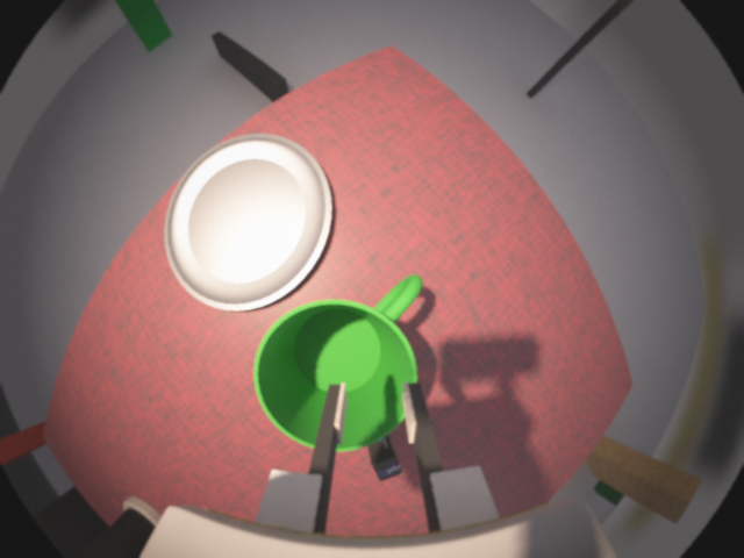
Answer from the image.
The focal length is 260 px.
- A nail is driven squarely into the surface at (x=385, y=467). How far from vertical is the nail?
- around 1°
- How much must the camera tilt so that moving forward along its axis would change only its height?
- around 8°
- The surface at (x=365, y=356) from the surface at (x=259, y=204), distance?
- around 17.6 cm
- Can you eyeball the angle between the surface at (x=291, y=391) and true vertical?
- around 6°
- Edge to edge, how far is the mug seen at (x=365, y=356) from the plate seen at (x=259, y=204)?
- around 2.6 cm
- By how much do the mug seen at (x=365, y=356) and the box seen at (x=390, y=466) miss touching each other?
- around 3.7 cm
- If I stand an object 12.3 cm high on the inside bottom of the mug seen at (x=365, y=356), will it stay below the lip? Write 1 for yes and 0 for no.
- 0
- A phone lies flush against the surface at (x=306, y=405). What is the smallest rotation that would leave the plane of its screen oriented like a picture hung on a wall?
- around 6°
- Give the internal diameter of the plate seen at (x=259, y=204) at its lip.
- around 17.1 cm
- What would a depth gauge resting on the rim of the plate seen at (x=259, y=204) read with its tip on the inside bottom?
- around 1.0 cm
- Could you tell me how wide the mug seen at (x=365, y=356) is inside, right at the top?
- around 9.3 cm
